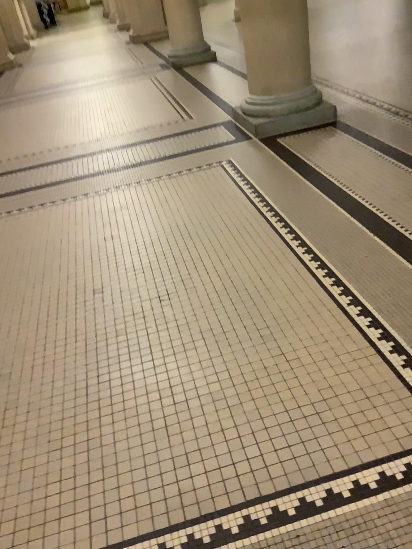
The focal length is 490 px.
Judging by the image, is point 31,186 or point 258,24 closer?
point 258,24

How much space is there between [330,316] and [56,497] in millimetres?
1211

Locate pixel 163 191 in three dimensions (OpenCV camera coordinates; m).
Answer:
(-0.31, -0.60, 3.55)

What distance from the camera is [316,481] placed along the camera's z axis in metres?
1.40

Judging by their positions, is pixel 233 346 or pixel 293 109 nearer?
pixel 233 346

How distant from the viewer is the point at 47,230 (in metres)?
3.30

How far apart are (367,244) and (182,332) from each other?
1.06 meters

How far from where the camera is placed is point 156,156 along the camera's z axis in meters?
4.28

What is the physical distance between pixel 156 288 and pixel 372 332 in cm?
106

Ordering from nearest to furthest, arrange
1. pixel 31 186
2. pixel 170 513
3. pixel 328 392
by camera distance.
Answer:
1. pixel 170 513
2. pixel 328 392
3. pixel 31 186

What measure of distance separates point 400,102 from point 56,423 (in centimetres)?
409

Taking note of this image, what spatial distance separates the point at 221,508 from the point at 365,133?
3334 millimetres

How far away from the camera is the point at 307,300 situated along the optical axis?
7.03ft

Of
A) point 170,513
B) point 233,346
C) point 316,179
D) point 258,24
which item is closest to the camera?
point 170,513

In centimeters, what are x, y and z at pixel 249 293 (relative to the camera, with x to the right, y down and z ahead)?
(20, 9, 227)

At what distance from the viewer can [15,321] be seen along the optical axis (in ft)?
7.97

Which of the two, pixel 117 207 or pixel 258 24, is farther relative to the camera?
pixel 258 24

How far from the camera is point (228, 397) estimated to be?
1.74 metres

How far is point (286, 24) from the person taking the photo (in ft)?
12.7

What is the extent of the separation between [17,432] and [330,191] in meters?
2.23

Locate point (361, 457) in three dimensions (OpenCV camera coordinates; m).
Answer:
(0.46, 0.54, 1.44)

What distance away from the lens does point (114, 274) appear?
2.64 m

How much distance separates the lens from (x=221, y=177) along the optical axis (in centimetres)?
360
